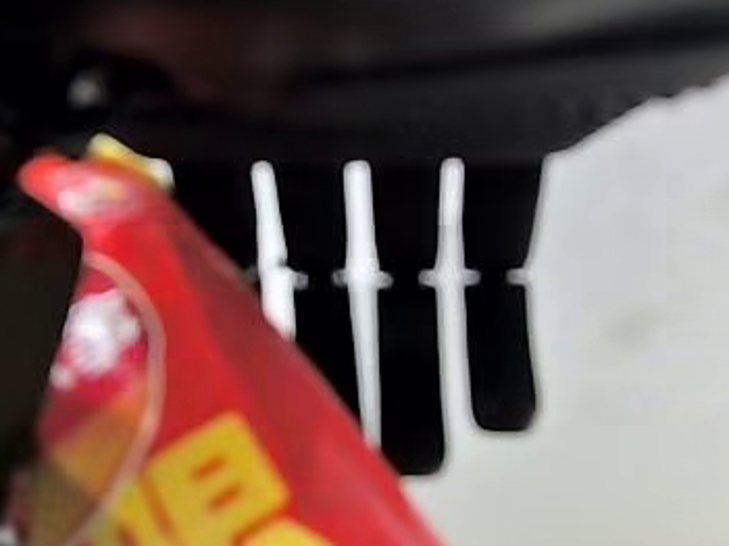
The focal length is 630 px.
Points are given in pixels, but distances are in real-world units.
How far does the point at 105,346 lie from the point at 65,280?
0.60 inches

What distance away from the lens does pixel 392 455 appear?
0.11 meters

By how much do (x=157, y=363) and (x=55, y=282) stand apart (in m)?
0.02

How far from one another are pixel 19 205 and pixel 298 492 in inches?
1.86

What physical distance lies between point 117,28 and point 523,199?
69 millimetres

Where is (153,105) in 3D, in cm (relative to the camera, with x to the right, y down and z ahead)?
(-2.1, -1.7, 6.5)

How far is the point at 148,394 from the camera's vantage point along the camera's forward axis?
8.6cm

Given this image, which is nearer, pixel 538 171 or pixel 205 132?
pixel 205 132

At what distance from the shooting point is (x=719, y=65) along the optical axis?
0.06 metres

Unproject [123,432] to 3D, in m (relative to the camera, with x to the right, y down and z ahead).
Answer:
(-0.032, 0.021, 0.085)

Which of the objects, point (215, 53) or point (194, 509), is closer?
point (215, 53)

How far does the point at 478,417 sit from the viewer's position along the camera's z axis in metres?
0.12

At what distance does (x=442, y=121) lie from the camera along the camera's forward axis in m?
0.07

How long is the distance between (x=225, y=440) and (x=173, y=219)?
3.5 cm

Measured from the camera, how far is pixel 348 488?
0.08 meters

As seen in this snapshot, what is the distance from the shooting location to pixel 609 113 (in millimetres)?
70

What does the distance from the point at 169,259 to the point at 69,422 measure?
26 millimetres

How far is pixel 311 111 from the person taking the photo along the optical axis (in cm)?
6.6

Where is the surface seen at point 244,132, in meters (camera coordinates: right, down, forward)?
(-0.013, -0.016, 0.070)

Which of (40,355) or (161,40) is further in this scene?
(40,355)

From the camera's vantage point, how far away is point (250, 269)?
0.11m
